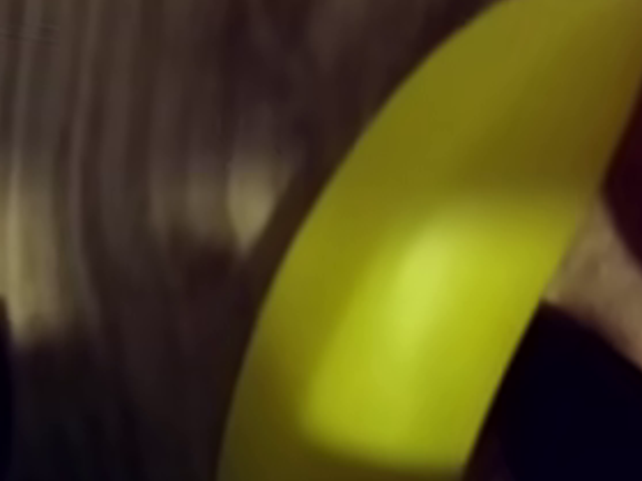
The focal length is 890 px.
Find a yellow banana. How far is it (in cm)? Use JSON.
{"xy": [433, 235], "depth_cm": 10.8}
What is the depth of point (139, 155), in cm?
14.0
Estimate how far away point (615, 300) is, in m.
0.14
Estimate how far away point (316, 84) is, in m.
0.14
